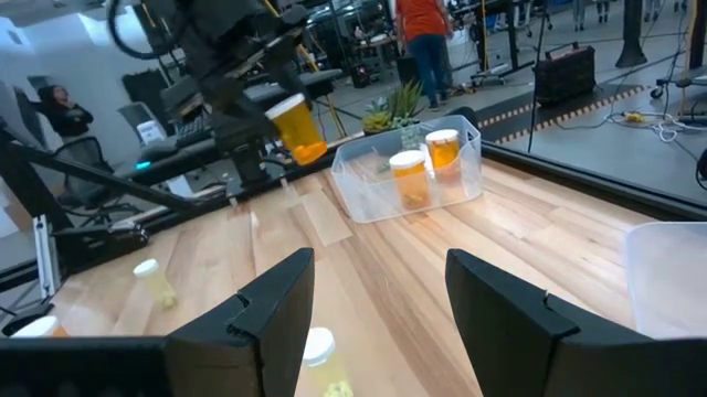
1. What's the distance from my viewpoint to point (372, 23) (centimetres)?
440.9
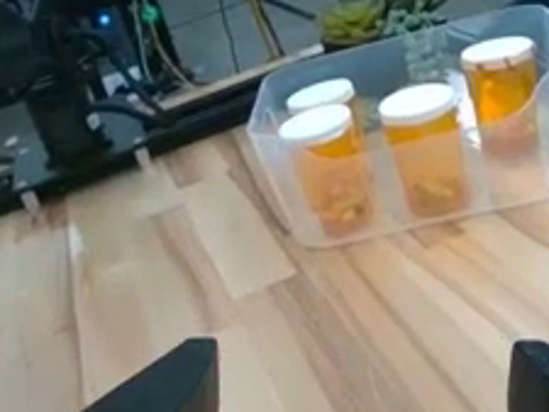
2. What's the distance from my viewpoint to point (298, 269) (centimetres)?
47.8
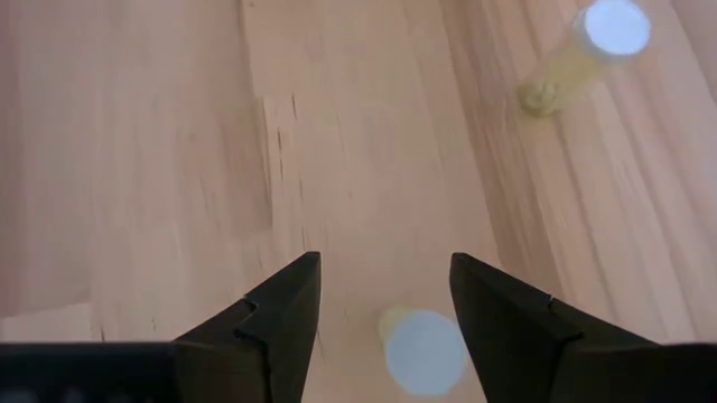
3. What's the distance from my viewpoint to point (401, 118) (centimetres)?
20.1
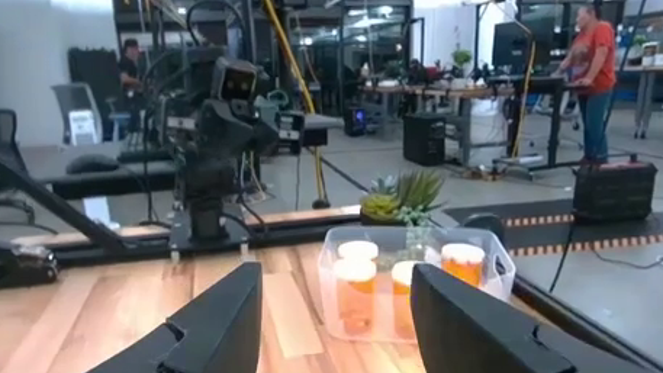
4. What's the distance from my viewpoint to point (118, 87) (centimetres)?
460.8
